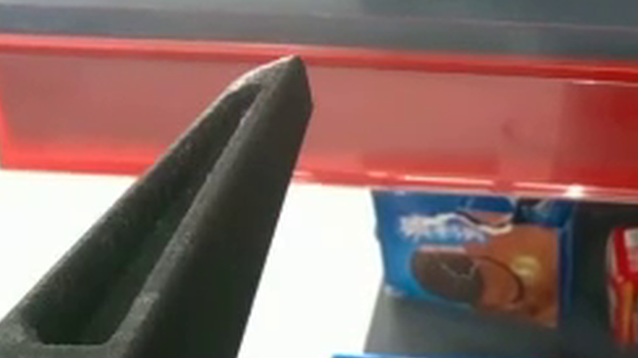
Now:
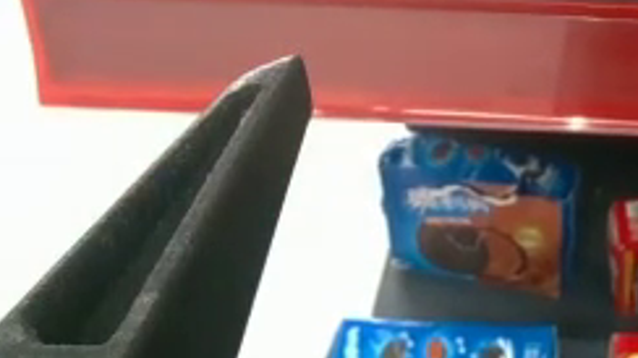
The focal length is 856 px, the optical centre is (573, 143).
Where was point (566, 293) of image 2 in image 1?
[563, 325]
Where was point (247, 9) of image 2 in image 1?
[215, 69]
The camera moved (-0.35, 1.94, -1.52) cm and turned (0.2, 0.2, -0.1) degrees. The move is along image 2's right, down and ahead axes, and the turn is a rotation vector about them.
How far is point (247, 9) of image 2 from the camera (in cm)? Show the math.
Same point in image 1: (215, 69)
Lens distortion: small
Without the rotation = (215, 69) rotated by (-0.2, -0.2, 0.1) degrees = (212, 71)
Disparity in y = 71 - 9 = 62 px
Pixels from centre = 71 - 143 = -72 px
Depth = (focal length × move down - pixels from centre × move ahead) / disparity = (856 × 1.94 - (-72) × (-1.52)) / 62 = (1660.64 - 109.44) / 62 = 1551.2 / 62 = 25.0 cm
